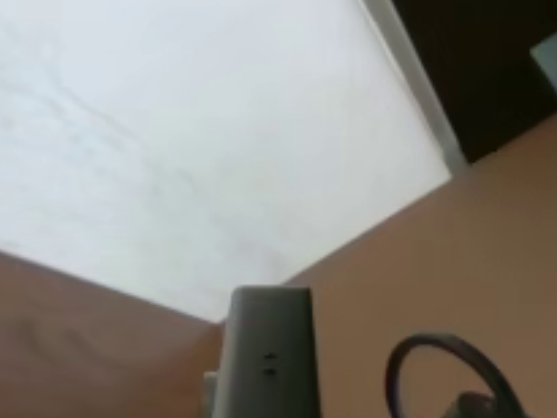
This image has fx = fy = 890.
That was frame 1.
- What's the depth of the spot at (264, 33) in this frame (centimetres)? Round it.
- About 64cm.
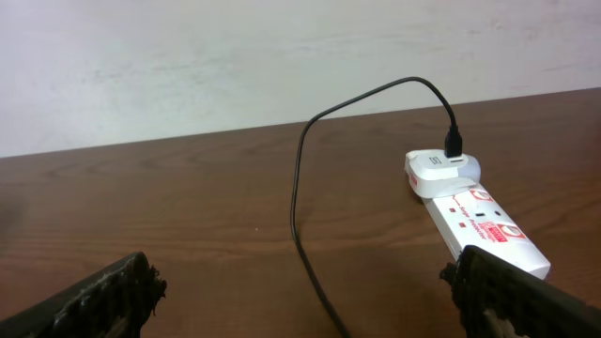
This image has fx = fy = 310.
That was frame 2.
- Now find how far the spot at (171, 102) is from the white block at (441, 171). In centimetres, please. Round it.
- About 51cm.
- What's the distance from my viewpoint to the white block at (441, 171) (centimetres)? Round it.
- About 32cm.
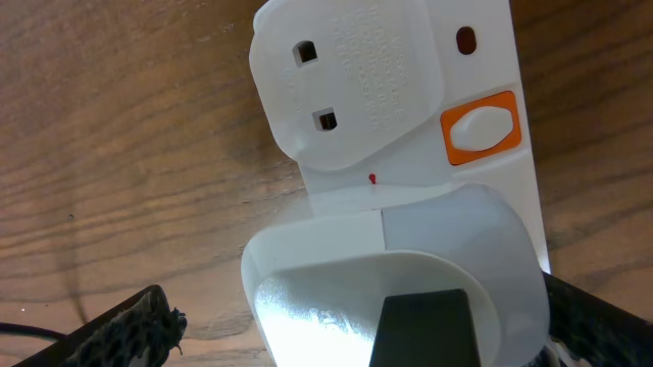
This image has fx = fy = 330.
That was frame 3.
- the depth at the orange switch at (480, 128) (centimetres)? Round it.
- About 9cm.
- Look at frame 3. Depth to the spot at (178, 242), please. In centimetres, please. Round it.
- About 15cm.
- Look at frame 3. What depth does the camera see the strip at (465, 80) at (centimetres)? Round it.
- About 8cm.
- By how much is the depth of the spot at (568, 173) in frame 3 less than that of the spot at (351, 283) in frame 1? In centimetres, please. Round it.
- 96cm.
